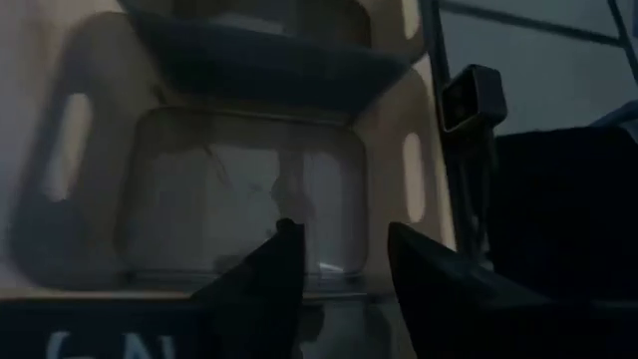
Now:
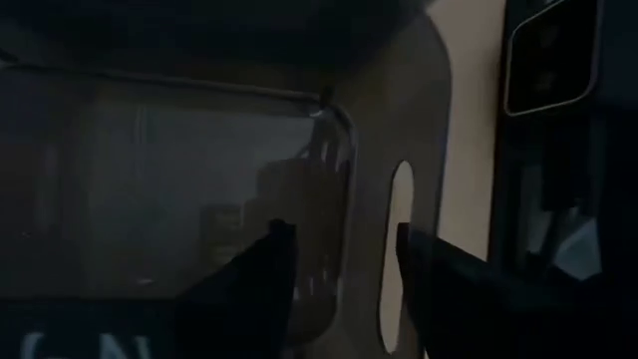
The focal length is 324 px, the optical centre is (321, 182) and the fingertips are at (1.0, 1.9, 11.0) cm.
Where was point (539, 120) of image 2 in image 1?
[460, 137]
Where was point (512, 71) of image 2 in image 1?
[443, 108]
